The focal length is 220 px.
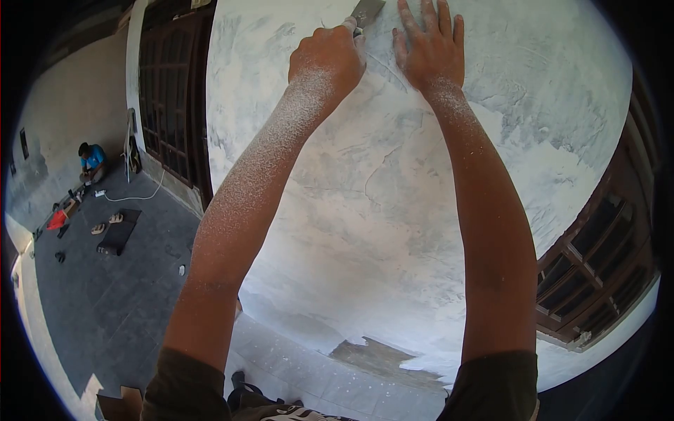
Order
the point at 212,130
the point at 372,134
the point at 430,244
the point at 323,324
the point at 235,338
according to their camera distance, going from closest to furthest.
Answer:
the point at 372,134
the point at 430,244
the point at 212,130
the point at 323,324
the point at 235,338

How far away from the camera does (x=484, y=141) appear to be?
183mm

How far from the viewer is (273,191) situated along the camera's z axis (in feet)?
0.666

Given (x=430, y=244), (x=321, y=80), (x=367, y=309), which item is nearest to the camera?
(x=321, y=80)

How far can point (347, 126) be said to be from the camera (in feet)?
1.167

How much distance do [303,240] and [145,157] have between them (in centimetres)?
305.6

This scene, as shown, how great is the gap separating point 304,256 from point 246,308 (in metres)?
1.029

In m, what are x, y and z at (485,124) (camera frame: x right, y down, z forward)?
(0.232, -0.143, 0.254)

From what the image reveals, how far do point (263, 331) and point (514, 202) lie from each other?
1.616m

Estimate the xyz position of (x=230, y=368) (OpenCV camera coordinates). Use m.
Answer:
(-0.729, 1.051, 1.066)

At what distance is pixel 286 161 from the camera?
19.3 centimetres

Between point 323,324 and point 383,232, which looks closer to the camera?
point 383,232

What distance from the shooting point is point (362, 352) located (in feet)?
3.222

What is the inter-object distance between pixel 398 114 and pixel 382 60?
9.4 centimetres

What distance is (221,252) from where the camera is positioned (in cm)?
19.5

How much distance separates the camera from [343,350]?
107.4cm

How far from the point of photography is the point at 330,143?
1.284 ft

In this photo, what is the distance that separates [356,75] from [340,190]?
10.64 inches

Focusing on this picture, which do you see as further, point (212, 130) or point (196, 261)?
point (212, 130)

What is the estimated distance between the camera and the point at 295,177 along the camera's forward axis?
473mm

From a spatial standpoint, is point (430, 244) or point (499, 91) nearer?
point (499, 91)

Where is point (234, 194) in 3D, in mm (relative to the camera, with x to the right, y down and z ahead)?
(-98, -20, 189)

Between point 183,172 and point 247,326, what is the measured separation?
139.9 centimetres
